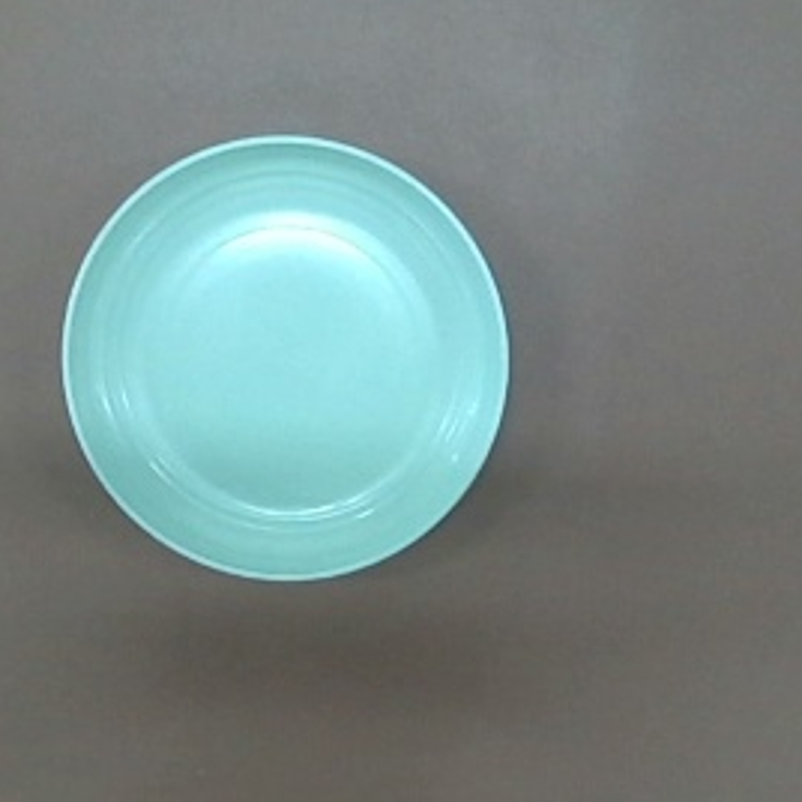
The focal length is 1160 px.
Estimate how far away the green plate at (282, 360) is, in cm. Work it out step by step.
Real span: about 19.7 cm
Opposite edges: (61, 360), (507, 360)
Span in pixels = 507 - 61 = 446 px
Depth = focal length * real span / span in pixels = 1160 * 19.7 / 446 = 51.2 cm
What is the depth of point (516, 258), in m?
0.529
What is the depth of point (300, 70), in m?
0.517
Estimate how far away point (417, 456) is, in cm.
53.4
